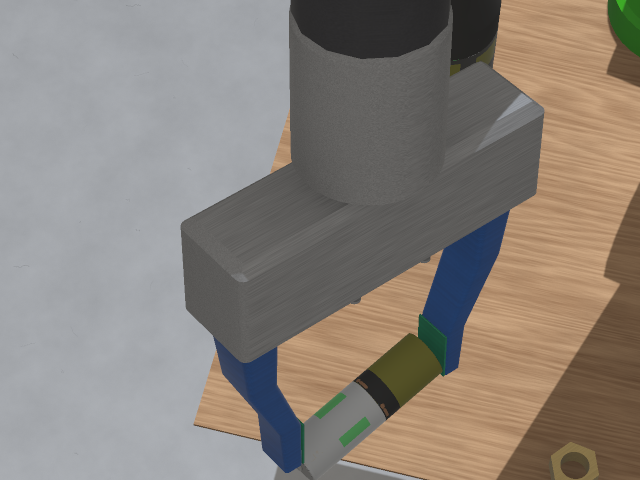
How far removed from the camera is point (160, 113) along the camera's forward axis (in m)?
2.46

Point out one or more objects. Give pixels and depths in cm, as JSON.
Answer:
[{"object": "nut", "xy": [573, 455], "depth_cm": 125.5}]

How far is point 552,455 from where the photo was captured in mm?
1249

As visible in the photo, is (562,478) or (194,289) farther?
(562,478)

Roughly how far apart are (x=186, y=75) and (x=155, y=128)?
0.08 metres

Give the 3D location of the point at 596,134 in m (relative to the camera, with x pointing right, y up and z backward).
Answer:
(0.174, 0.067, -1.367)

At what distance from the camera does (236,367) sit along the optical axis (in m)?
0.80

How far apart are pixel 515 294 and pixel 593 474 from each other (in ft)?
0.42

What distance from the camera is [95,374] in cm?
230.8

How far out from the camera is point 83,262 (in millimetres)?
2371

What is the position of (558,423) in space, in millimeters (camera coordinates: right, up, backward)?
(140, -108, -1273)

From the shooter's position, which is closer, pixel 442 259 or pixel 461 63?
pixel 442 259

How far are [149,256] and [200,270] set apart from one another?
1615mm

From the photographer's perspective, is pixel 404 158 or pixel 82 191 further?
pixel 82 191

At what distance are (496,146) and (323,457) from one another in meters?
0.15

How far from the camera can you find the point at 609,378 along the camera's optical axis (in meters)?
1.29

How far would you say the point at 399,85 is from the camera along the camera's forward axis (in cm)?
72.3

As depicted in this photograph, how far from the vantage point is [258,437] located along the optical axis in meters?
1.27
